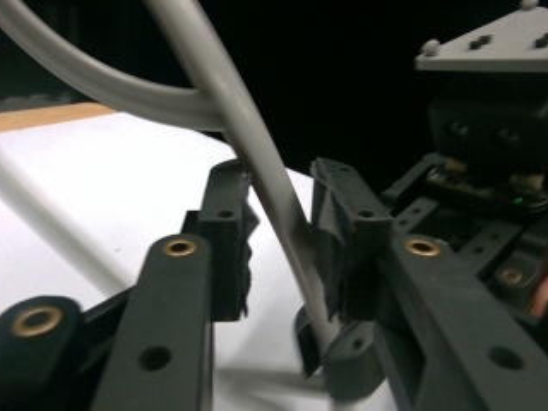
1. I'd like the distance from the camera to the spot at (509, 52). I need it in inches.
5.6 in
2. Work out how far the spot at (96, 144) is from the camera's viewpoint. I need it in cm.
43.0 cm
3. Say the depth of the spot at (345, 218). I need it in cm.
8.4 cm
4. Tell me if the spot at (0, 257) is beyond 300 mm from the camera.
No
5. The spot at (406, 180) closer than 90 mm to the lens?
No
